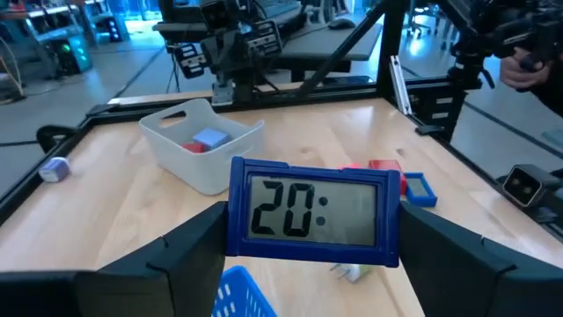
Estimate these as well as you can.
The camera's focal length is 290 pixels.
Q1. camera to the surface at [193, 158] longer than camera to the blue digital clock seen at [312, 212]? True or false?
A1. True.

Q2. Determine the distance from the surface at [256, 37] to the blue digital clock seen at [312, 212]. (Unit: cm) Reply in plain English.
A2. distance from the surface at [256, 37] to the blue digital clock seen at [312, 212] is roughly 44.2 centimeters

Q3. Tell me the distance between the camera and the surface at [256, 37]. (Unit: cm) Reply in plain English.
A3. Seen from the camera, the surface at [256, 37] lies at a depth of 47.5 centimeters.

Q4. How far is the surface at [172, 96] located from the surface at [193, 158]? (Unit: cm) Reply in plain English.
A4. Taking depth into account, the surface at [172, 96] and the surface at [193, 158] are 49.5 centimeters apart.

